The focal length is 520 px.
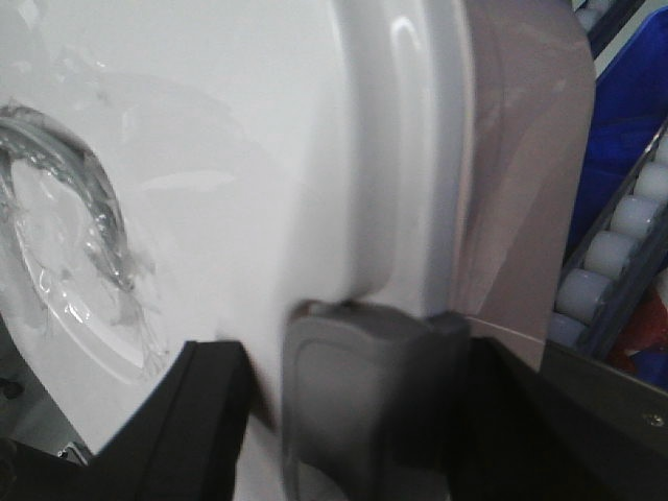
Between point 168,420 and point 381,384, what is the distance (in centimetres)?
3.4

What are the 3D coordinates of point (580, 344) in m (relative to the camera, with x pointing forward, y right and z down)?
(0.290, 0.136, 0.063)

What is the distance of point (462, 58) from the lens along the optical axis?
0.077 m

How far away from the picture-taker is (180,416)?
0.273 feet

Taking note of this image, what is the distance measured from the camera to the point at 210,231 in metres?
0.112

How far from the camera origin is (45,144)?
5.78 inches

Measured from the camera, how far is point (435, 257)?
0.276ft

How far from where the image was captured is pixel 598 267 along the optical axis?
0.321 m

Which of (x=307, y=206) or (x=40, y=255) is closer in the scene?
(x=307, y=206)

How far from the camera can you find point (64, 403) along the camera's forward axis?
24.8cm

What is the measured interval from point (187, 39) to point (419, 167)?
5.0cm

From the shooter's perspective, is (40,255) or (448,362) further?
(40,255)

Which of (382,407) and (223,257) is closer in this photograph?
(382,407)

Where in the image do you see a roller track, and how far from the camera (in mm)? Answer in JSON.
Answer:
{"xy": [617, 251], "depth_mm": 316}

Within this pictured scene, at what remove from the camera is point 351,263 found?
8.6cm

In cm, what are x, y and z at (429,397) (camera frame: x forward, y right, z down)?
(8.6, 1.5, 2.7)

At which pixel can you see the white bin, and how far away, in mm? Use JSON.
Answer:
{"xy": [239, 135], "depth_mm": 95}

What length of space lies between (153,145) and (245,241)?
33 millimetres
